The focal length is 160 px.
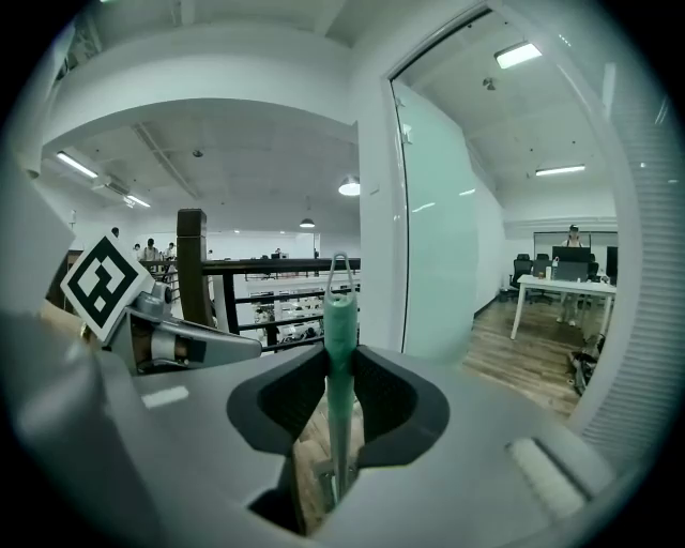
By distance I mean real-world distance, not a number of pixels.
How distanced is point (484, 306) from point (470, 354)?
6.974ft

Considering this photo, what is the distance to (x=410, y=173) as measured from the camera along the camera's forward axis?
2.674ft

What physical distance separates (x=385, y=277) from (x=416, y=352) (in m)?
0.524

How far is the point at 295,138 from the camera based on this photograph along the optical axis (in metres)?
2.461

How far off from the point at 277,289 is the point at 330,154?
4.306m

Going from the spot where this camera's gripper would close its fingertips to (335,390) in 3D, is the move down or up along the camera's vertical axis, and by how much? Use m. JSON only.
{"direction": "down", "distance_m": 0.036}

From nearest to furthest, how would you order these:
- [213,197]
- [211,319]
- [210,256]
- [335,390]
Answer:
[335,390]
[211,319]
[213,197]
[210,256]

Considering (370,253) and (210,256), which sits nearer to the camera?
(370,253)

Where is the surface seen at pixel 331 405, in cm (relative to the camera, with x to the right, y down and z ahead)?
(-0.9, 10.7, 10.4)

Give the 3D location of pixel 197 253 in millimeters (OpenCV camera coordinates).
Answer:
(-805, -82, 718)

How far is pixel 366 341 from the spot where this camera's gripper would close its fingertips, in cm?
112.0

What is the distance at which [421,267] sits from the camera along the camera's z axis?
86.4cm

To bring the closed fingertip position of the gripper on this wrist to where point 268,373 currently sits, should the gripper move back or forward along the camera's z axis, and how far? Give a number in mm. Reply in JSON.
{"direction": "back", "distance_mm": 43}

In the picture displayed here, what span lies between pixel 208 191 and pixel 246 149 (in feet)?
7.108

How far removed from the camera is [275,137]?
7.739 ft

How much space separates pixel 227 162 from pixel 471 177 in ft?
14.293

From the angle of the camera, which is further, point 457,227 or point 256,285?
point 256,285

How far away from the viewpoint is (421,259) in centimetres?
86.1

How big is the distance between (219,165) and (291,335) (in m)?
5.258

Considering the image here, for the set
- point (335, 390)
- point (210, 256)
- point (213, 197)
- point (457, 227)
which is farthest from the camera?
point (210, 256)

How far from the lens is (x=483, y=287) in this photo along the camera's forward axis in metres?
2.642

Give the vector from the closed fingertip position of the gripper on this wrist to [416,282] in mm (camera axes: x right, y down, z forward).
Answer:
(420, 26, 747)

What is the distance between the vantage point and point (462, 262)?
1086mm

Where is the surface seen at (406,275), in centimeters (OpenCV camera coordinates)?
(33.9, 4.1, 83.3)

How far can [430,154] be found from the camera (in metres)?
0.900

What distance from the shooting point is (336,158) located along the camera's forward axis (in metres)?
3.158

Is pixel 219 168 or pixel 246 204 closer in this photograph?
pixel 219 168
